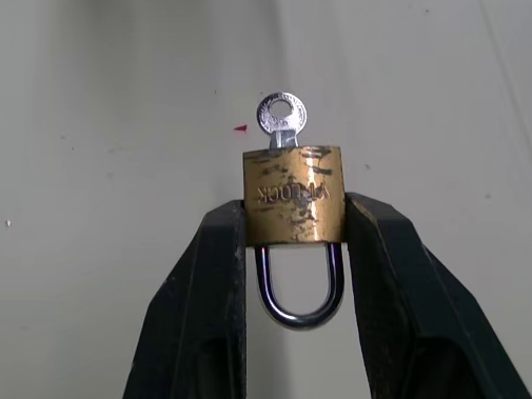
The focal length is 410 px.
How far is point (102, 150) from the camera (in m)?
0.158
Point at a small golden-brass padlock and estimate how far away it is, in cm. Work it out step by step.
Pixel: (293, 185)
Endpoints: (244, 197), (343, 193)
Size in the image = √((343 - 244)² + (197 - 193)²) = 99 px
Physical size ≈ 2.3 cm
Distance from the camera = focal length × physical size / size in the image = 410 × 2.3 / 99 = 9.5 cm
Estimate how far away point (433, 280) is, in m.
0.066
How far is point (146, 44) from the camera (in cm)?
18.5
